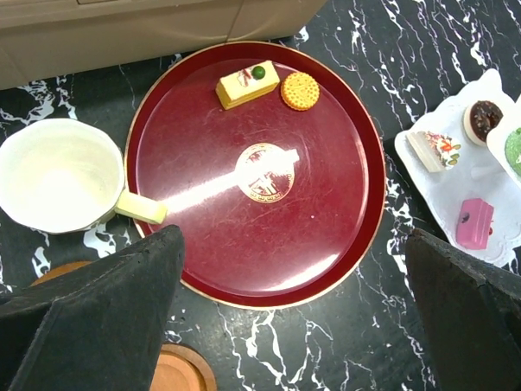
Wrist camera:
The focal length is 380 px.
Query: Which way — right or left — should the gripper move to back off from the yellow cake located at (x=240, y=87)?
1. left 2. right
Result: 2.
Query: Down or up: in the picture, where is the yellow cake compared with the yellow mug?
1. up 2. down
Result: 1.
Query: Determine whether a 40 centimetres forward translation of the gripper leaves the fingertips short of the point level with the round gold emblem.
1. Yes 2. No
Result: 2.
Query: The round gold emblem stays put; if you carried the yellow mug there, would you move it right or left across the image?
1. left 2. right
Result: 2.
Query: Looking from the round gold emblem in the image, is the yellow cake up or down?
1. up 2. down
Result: 1.
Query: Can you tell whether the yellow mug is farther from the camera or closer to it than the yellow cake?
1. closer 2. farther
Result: 1.
